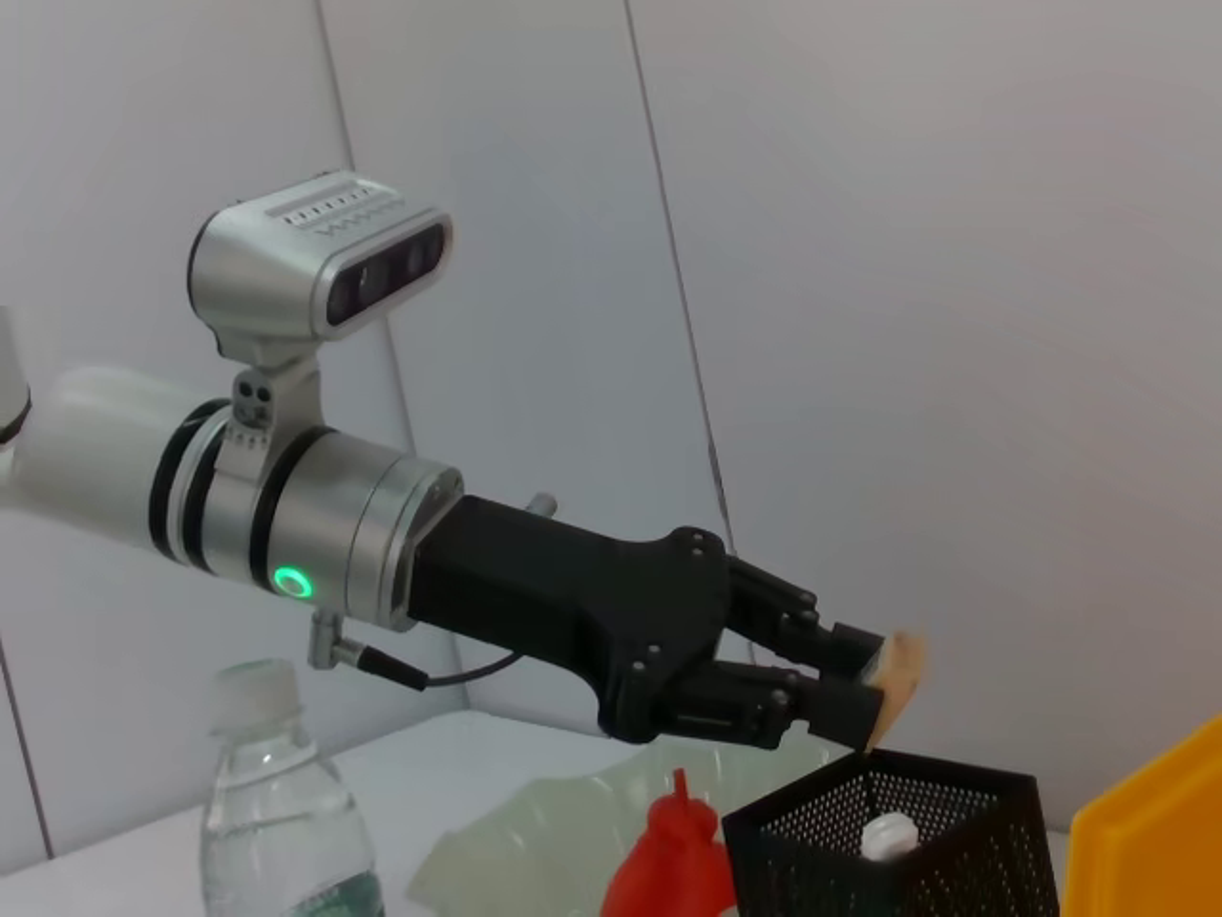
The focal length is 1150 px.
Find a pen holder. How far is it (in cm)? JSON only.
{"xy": [812, 870], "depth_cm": 34.7}
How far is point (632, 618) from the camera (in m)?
0.345
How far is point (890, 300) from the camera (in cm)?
58.1
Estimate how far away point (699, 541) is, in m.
0.371
